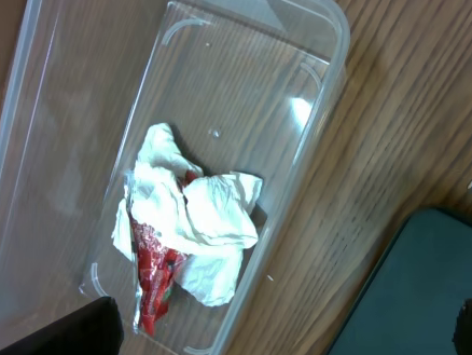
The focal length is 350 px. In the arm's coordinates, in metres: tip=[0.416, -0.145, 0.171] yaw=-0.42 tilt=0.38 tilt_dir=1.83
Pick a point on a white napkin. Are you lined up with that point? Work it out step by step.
White napkin: pixel (205, 228)
Going straight down, the gripper lands at: (345, 204)
Offset right in the picture ≈ -0.100 m
Offset up in the picture ≈ -0.017 m
Picture right, in the arm's axes = (cos(yaw), sin(yaw)) = (cos(-0.42), sin(-0.42)) = (0.913, -0.408)
Picture up, in the arm's axes = (-sin(yaw), cos(yaw)) = (0.408, 0.913)
Move = offset right × picture right + offset up × picture up = -0.100 × (0.913, -0.408) + (-0.017) × (0.408, 0.913) = (-0.098, 0.025) m
New position = tip + move = (0.416, -0.145) + (-0.098, 0.025) = (0.318, -0.120) m
Length of the move = √((-0.098)² + 0.025²) = 0.101 m
Lined up (within 0.02 m)? 0.101 ≥ 0.02, so no
